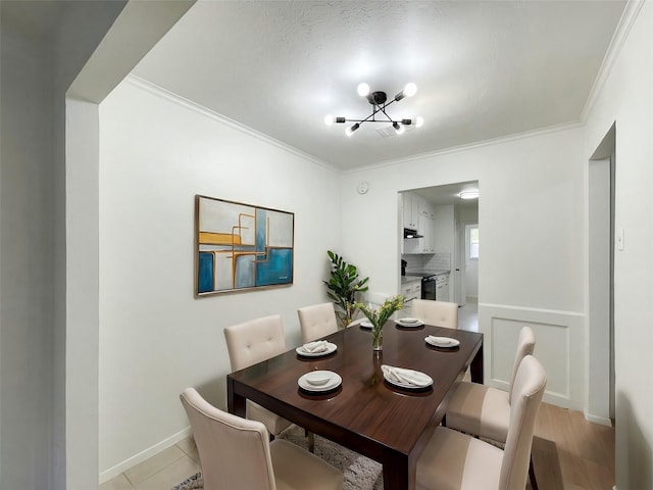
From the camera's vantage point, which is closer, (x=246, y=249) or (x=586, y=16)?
(x=586, y=16)

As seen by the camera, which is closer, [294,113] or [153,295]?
[153,295]

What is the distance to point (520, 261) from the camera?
273 cm

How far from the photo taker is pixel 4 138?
1.28 meters

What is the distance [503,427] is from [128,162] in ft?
8.94

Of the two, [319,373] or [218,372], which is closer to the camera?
[319,373]

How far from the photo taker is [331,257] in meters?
3.63

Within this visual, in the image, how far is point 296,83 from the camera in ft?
6.30

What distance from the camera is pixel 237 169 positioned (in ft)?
8.33

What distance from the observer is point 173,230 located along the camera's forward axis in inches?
81.9

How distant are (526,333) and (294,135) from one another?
96.5 inches

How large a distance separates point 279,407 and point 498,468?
3.20 ft

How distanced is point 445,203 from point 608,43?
4653mm

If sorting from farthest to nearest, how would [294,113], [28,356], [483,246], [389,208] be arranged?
[389,208], [483,246], [294,113], [28,356]

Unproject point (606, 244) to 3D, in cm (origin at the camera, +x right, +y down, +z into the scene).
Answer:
(221, 0, 225)

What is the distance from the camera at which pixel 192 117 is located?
7.27 ft

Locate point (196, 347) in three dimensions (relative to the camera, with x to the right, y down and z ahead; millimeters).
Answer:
(-1012, 797, 2219)

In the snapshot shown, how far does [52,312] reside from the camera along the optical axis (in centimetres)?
135

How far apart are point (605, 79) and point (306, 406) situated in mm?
2545

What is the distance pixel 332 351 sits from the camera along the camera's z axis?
71.4 inches

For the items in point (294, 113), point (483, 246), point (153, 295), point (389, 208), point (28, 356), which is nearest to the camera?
point (28, 356)

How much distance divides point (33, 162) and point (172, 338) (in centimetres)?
132

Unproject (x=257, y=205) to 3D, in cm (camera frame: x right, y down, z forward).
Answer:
(-65, -37, 270)
